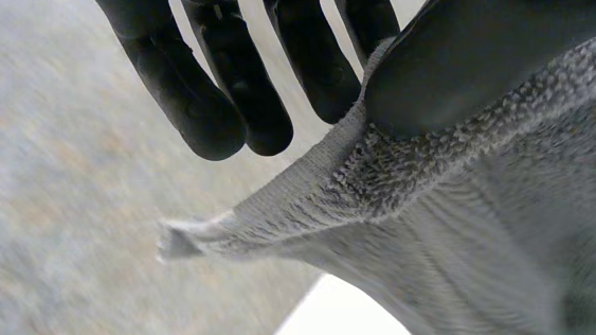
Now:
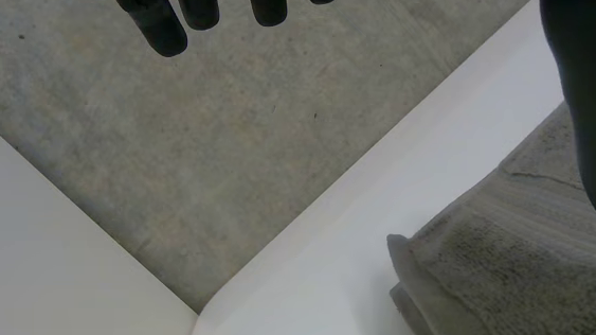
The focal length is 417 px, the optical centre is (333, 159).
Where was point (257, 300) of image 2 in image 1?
out of view
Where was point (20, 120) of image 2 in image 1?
out of view
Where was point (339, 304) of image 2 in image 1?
out of view
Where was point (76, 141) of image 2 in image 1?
[32, 312]
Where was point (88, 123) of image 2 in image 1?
[46, 291]
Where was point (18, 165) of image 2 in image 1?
out of view
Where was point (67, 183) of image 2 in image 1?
out of view
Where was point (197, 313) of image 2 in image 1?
out of view
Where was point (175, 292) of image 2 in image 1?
out of view
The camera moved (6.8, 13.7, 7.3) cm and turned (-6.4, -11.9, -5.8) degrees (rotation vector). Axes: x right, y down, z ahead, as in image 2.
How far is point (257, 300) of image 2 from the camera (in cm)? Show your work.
Match in image 1: out of view, so can't triangulate
Depth by eye ≈ 50.7 cm
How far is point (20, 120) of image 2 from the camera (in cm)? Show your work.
Match in image 1: out of view, so can't triangulate
Depth by eye ≈ 60.1 cm
